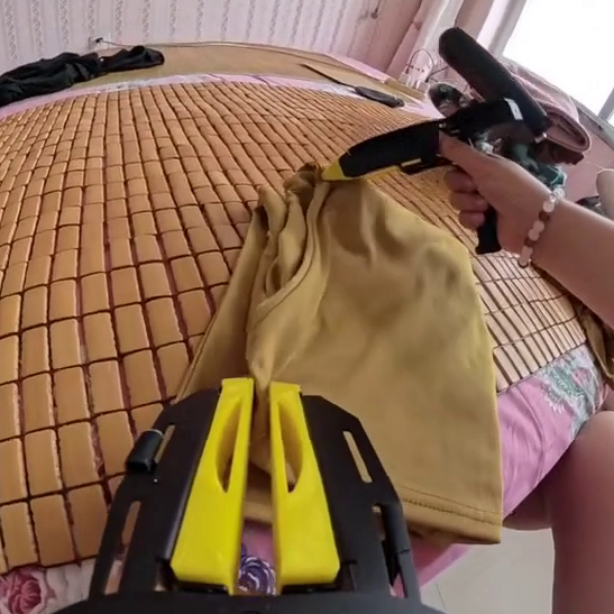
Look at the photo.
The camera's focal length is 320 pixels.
* **closer one (pixel (x=382, y=266), pixel (x=25, y=541)):** pixel (x=25, y=541)
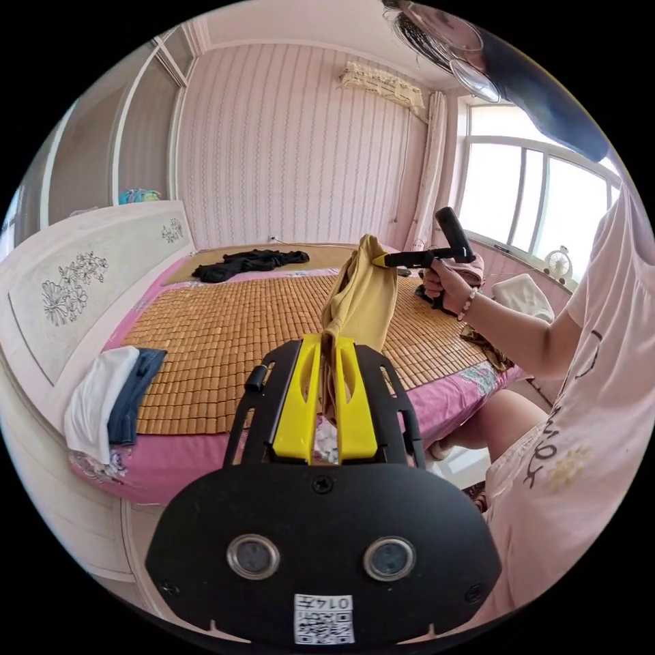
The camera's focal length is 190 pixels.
* **closer one (pixel (x=230, y=198), pixel (x=319, y=281)):** pixel (x=319, y=281)
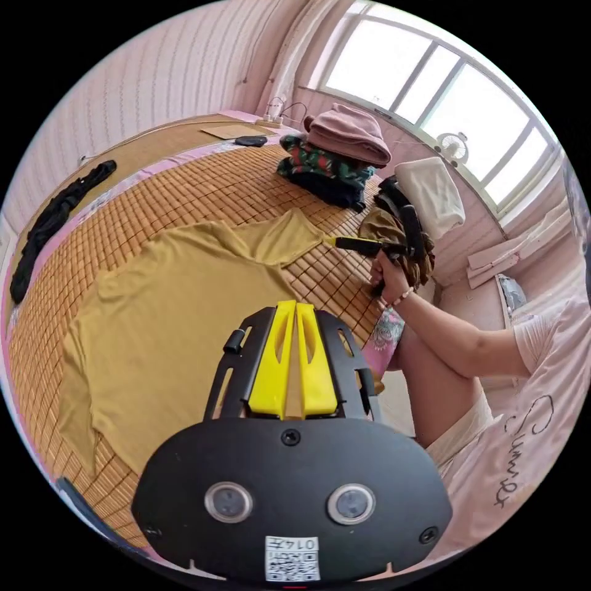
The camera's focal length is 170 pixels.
* **closer one (pixel (x=164, y=200), pixel (x=219, y=318)):** pixel (x=219, y=318)
